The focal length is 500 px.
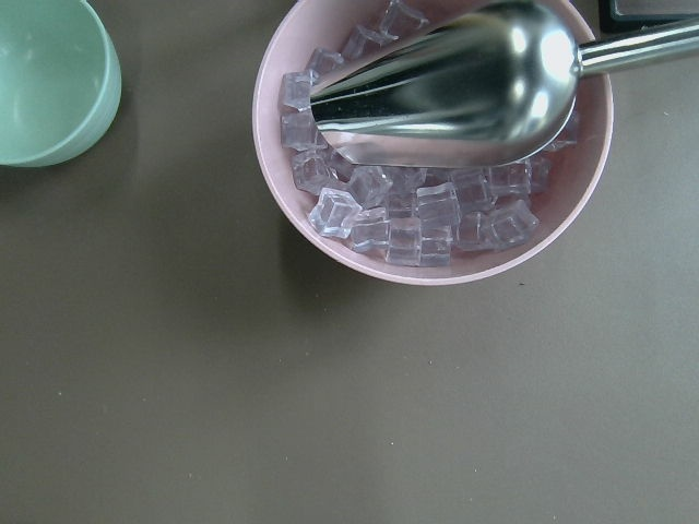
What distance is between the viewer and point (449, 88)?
0.906 ft

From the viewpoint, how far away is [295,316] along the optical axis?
36.9 cm

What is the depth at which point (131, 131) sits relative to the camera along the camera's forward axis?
39.6 cm

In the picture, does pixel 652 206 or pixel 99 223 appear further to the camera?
pixel 99 223

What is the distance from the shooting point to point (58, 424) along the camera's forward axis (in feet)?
1.218

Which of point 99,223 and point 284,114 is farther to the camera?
point 99,223

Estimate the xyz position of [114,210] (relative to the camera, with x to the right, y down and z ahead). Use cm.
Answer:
(-18.2, -3.9, 38.9)

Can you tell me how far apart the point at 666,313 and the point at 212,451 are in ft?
1.093

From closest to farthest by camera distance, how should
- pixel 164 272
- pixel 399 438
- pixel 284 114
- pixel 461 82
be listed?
pixel 461 82, pixel 284 114, pixel 399 438, pixel 164 272

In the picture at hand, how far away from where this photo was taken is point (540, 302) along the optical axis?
1.170 feet

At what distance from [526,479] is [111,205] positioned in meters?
0.362

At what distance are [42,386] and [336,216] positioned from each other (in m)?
0.262

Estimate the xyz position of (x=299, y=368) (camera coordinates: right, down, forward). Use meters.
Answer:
(-0.037, 0.078, 0.364)

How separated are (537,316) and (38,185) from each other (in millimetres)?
392

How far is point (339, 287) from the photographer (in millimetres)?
369

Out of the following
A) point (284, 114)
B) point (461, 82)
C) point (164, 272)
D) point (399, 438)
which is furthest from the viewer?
point (164, 272)

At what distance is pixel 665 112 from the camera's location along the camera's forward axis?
0.366m

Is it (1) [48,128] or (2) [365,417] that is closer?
(2) [365,417]

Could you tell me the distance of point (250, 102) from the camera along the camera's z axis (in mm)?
392

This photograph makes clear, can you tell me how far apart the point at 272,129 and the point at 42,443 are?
287 mm

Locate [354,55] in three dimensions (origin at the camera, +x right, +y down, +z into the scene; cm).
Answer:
(0.2, -13.3, 32.7)

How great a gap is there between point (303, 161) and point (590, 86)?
173 mm

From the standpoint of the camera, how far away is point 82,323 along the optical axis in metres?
0.379
